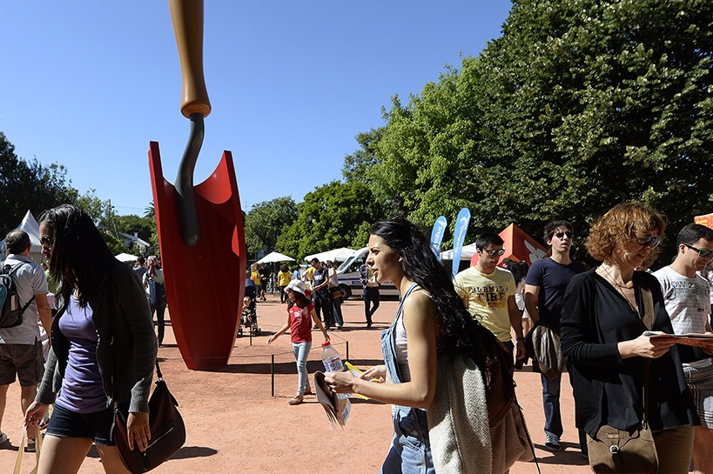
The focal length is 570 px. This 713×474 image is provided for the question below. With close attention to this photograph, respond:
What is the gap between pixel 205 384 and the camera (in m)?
8.14

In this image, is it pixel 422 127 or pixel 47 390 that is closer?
pixel 47 390

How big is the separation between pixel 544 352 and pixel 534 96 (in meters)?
17.8

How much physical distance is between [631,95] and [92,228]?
18246 mm

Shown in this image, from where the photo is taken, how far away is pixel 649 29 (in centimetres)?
1738

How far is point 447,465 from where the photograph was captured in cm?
203

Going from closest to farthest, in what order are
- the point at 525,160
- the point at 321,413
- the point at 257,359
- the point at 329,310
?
the point at 321,413 < the point at 257,359 < the point at 329,310 < the point at 525,160

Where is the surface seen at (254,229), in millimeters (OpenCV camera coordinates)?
(-11989, -985, 67472)

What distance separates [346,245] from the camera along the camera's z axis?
42569mm

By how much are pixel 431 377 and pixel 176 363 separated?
8653 mm

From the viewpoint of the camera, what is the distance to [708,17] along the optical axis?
1679 cm

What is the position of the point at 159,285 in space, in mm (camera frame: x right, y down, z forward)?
(-4052, 992, 11870)

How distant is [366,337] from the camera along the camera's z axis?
13.5m

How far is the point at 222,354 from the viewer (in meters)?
9.27

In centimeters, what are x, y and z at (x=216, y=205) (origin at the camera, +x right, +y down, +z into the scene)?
(-233, -53, 951)

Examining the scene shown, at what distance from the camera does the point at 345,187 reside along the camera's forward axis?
43516 millimetres

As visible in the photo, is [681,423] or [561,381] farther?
[561,381]

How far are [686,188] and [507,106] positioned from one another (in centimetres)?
697

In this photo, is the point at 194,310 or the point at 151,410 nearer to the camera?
the point at 151,410

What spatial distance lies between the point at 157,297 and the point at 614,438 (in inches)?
426

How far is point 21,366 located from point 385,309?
56.6ft

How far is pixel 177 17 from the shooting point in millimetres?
9356

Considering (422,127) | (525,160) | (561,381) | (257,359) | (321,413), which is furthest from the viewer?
(422,127)
